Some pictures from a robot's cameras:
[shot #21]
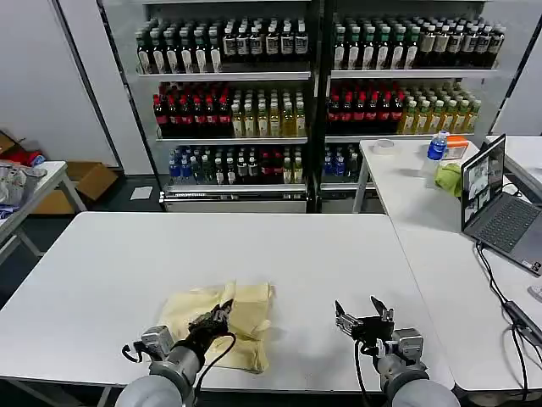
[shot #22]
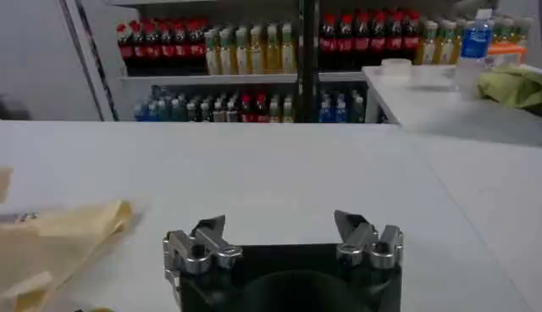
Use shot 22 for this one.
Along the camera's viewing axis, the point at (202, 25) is 133 centimeters out.
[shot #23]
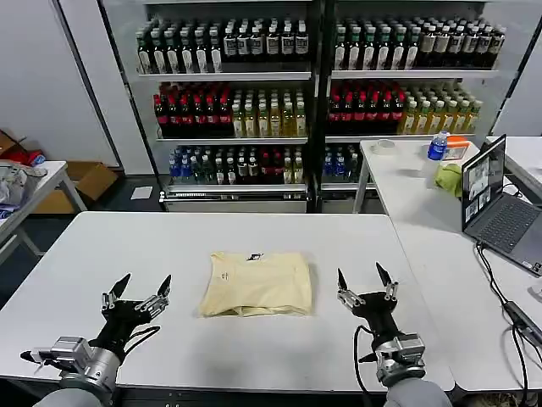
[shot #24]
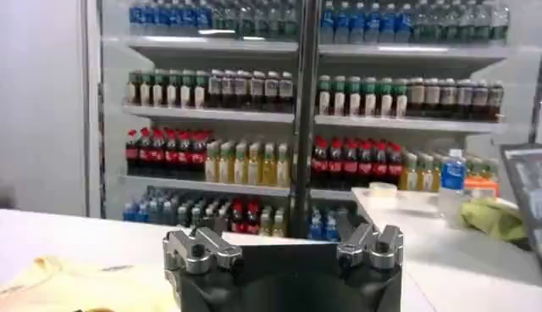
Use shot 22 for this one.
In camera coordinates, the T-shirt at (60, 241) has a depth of 33 centimeters.
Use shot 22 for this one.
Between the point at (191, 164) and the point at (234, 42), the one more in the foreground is the point at (191, 164).
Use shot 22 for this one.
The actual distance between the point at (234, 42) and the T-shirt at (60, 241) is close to 118 centimeters.
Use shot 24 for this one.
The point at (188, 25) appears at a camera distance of 142 centimeters.
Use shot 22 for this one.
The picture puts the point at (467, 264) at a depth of 29 centimeters.
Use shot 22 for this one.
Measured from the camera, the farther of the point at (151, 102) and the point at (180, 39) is the point at (151, 102).
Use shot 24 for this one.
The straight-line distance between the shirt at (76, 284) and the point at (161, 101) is 118 centimeters.
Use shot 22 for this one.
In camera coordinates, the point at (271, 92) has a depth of 149 centimeters.
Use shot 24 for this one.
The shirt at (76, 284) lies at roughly 41 centimeters from the camera.
